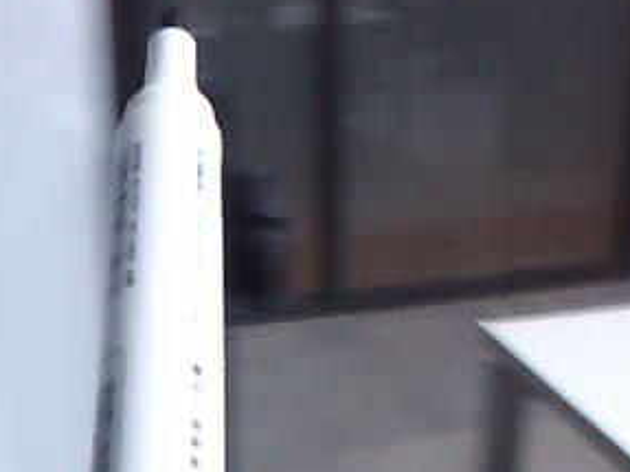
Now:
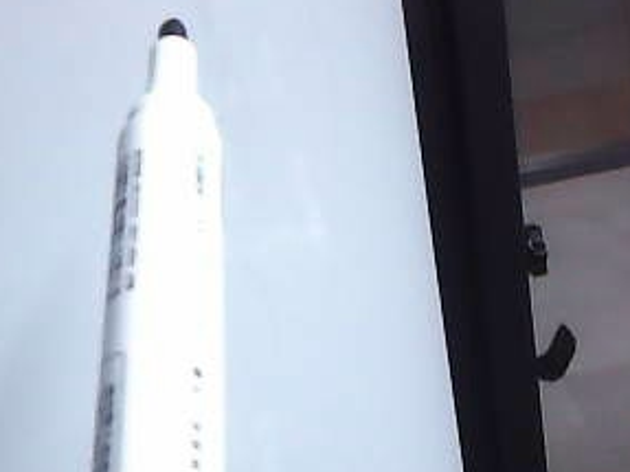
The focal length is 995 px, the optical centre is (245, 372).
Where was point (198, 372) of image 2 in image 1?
moved
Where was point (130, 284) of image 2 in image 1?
moved
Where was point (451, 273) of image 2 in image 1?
out of view
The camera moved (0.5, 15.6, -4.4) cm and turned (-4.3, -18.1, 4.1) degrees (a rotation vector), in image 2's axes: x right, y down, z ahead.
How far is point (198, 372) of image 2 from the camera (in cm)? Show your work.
Same point in image 1: it moved, so can't triangulate
Depth: about 12.0 cm
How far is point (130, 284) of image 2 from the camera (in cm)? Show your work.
Same point in image 1: it moved, so can't triangulate
Depth: about 12.7 cm
